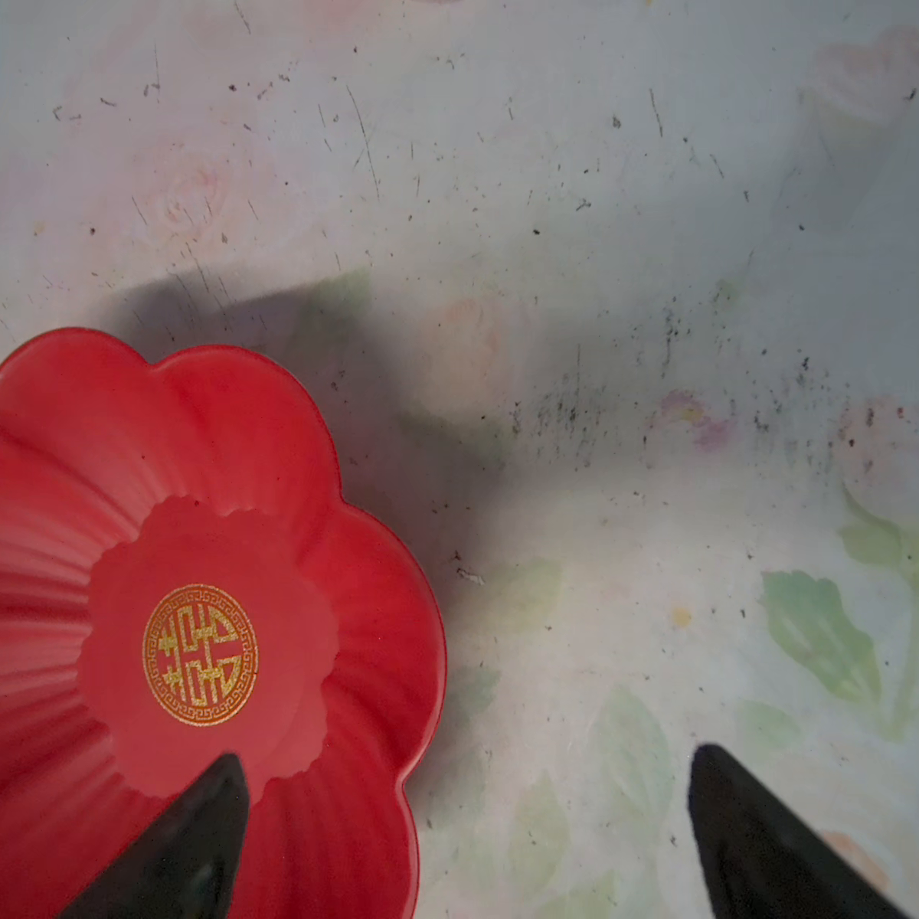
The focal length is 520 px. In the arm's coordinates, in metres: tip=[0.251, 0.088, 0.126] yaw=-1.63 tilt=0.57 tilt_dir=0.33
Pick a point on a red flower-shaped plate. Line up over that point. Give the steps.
Red flower-shaped plate: at (141, 598)
Where the gripper would land: (523, 625)
Offset right in the image ≈ -0.172 m
Offset up in the image ≈ 0.005 m
Image right, in the arm's axes = (cos(yaw), sin(yaw)) = (cos(-1.63), sin(-1.63)) = (-0.059, -0.998)
Image up, in the arm's axes = (-sin(yaw), cos(yaw)) = (0.998, -0.059)
Move = offset right × image right + offset up × image up = -0.172 × (-0.059, -0.998) + 0.005 × (0.998, -0.059) = (0.015, 0.171) m
Goal = tip + move = (0.251, 0.088) + (0.015, 0.171) = (0.266, 0.259) m
Length of the move = √(0.015² + 0.171²) = 0.172 m
Already lined up (within 0.02 m)? 0.172 ≥ 0.02, so no
